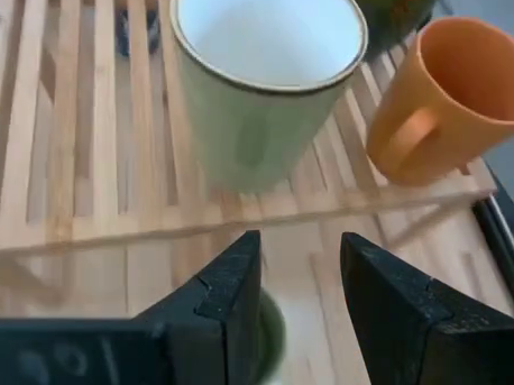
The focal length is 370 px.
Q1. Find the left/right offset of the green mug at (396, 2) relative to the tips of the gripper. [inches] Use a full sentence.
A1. The lateral shift required before the jaws line up with the green mug at (396, 2) is 3.6 in to the right.

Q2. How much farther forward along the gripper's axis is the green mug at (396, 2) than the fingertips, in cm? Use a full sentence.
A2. Looking down the gripper's axis, the fingertips are behind the green mug at (396, 2) by 22.4 cm.

